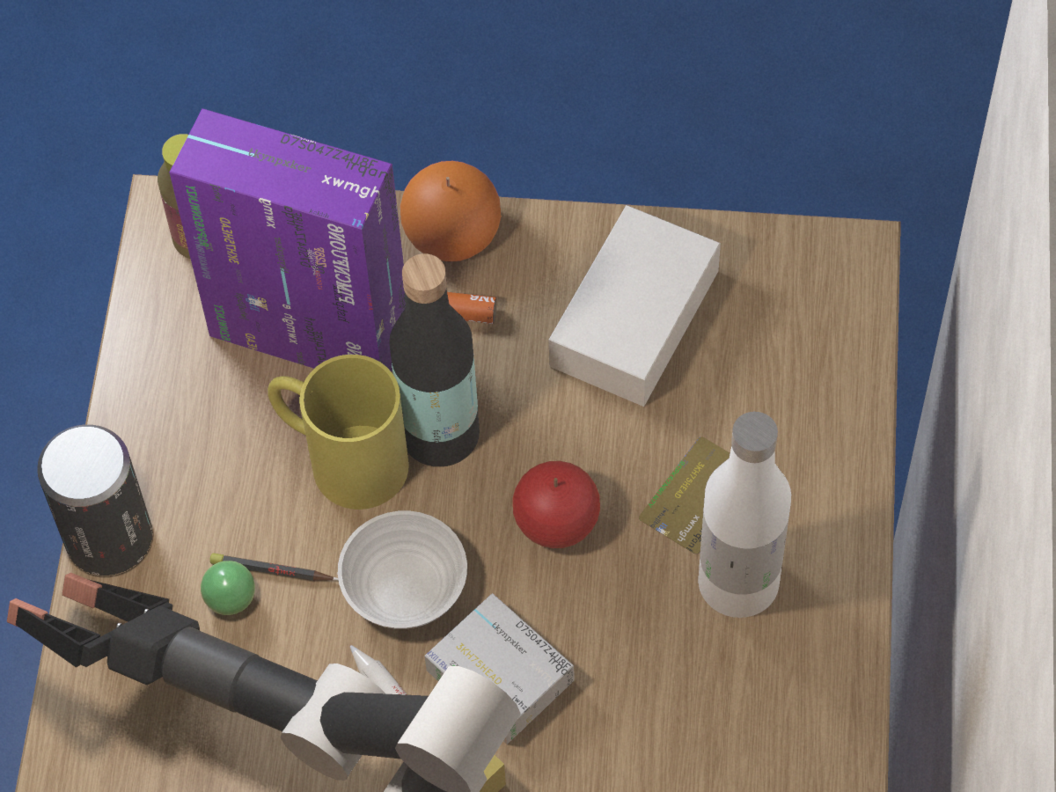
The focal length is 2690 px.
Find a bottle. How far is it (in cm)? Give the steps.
Pixel: (744, 522)
Edge pixels: (703, 510), (787, 518)
Span in the image = √((787 - 703)² + (518 - 510)²) = 84 px
Real span ≈ 5.8 cm
Distance from the camera = focal length · real span / span in the image = 2690 · 5.8 / 84 = 185.7 cm
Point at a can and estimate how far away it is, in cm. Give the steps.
Pixel: (95, 499)
Edge pixels: (52, 514), (138, 486)
Span in the image = √((138 - 52)² + (514 - 486)²) = 90 px
Real span ≈ 6.4 cm
Distance from the camera = focal length · real span / span in the image = 2690 · 6.4 / 90 = 191.3 cm
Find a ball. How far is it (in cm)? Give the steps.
Pixel: (227, 588)
Edge pixels: (201, 587), (254, 587)
Span in the image = 254 - 201 = 53 px
Real span ≈ 3.9 cm
Distance from the camera = focal length · real span / span in the image = 2690 · 3.9 / 53 = 197.9 cm
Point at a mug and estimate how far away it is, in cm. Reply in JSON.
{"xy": [349, 412], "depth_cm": 203.4}
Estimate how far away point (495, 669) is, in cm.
192.6
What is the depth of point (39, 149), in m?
2.957
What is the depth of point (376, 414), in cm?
203.4
